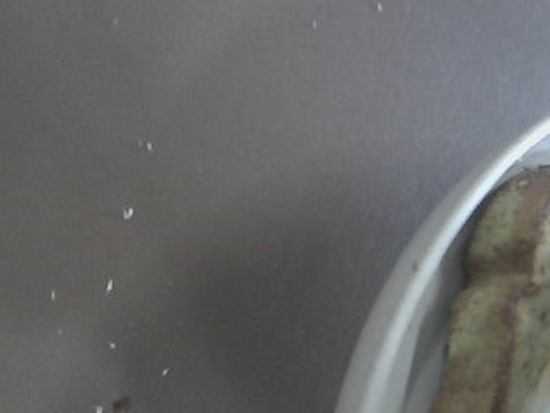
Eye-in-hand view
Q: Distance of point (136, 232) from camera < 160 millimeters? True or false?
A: False.
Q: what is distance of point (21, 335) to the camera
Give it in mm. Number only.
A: 194
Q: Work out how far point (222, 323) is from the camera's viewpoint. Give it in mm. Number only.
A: 218
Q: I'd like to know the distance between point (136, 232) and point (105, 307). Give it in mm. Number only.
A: 22
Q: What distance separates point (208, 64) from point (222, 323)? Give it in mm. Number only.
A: 76
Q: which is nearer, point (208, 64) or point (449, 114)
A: point (208, 64)
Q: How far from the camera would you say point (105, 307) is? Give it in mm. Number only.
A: 202
